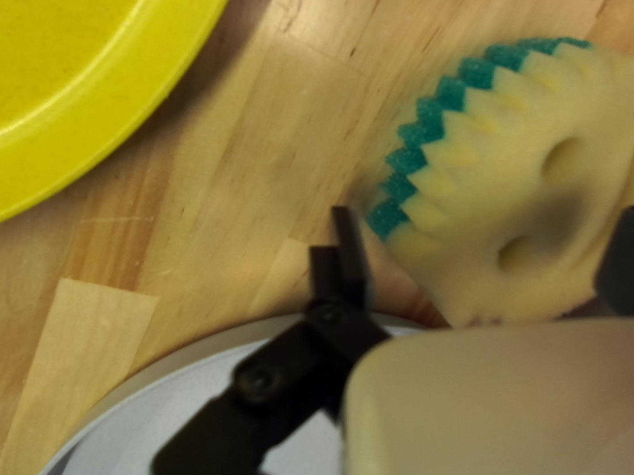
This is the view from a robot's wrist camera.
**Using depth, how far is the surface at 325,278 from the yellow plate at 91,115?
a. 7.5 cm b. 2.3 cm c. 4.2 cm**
a. 7.5 cm

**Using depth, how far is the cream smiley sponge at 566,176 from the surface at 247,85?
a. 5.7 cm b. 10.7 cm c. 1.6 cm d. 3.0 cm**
b. 10.7 cm

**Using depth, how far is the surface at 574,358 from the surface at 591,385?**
0.5 cm

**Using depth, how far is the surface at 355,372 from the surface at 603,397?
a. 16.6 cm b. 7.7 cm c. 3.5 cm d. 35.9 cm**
c. 3.5 cm

